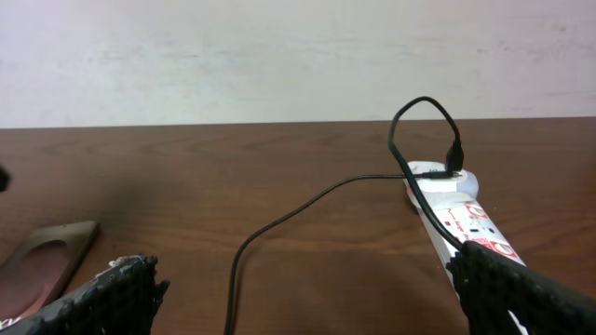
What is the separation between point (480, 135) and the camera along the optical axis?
51.8 cm

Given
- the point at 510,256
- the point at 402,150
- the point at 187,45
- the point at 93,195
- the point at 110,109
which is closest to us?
the point at 510,256

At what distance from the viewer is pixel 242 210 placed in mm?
377

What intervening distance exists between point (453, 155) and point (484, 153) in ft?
0.592

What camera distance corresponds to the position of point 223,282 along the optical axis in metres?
0.287

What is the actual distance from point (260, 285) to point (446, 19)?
49.6 cm

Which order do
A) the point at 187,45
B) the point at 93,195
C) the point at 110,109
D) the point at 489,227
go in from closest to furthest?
the point at 489,227 < the point at 93,195 < the point at 187,45 < the point at 110,109

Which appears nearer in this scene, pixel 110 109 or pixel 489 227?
pixel 489 227

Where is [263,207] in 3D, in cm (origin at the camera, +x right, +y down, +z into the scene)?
(-4.0, 5.3, 38.0)

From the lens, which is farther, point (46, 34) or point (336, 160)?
point (46, 34)

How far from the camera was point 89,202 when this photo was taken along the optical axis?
0.408m

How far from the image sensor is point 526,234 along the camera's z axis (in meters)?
0.319

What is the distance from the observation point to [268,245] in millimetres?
326

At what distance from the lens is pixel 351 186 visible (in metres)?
0.411

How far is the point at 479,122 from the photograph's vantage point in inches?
22.15

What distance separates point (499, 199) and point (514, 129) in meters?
0.234

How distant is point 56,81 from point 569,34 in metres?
0.939

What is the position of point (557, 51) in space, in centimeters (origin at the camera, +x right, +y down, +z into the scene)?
(45.2, -19.7, 51.6)

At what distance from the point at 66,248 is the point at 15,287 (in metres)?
0.049

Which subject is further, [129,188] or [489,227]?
[129,188]

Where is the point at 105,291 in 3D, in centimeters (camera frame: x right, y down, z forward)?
(-4.5, 3.0, 7.1)

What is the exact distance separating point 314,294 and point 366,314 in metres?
0.048

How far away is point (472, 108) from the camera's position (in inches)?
22.41
